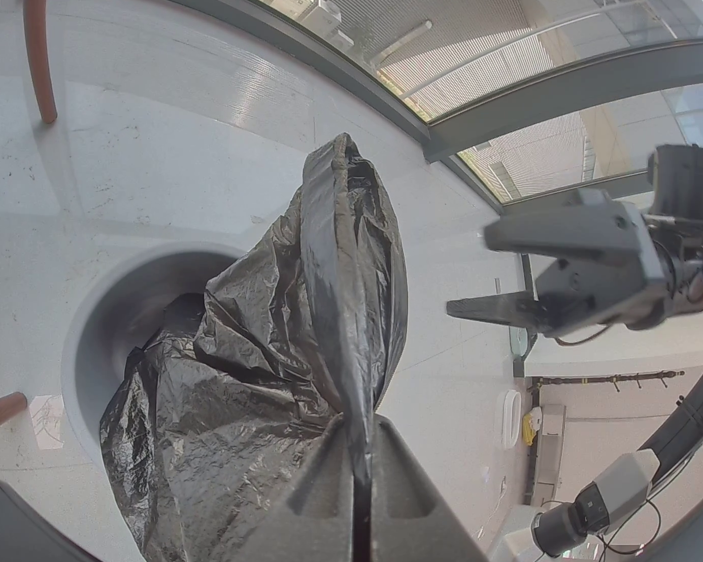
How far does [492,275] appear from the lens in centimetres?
170.1

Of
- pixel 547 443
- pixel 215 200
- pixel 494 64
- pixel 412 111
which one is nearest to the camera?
pixel 215 200

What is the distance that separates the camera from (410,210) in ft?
3.226

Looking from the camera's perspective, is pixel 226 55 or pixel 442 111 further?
pixel 442 111

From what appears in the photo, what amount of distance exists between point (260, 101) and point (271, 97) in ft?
0.142

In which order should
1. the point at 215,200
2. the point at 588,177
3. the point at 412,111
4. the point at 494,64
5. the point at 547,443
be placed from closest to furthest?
1. the point at 215,200
2. the point at 494,64
3. the point at 412,111
4. the point at 588,177
5. the point at 547,443

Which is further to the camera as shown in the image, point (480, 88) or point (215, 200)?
point (480, 88)

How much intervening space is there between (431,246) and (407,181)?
0.922ft

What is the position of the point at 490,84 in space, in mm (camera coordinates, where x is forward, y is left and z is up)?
(832, -557, 793)

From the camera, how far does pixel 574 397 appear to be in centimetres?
242.7

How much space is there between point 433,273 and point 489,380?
0.902 m

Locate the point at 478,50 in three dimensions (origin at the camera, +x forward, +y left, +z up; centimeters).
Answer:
(67.2, -43.5, 79.5)

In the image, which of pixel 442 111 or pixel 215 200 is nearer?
pixel 215 200

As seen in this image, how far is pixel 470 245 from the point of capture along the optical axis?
1435 mm

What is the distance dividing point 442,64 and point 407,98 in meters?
0.207

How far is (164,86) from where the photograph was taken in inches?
15.77

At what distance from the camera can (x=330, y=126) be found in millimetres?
733

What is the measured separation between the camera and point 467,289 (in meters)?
1.312

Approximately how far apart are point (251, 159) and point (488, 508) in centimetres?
250.9

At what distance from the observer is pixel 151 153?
38.3cm

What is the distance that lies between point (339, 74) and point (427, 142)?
0.557m

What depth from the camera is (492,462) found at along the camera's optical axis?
4.797 feet

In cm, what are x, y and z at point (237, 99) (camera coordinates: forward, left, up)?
(53.1, 27.6, 43.7)
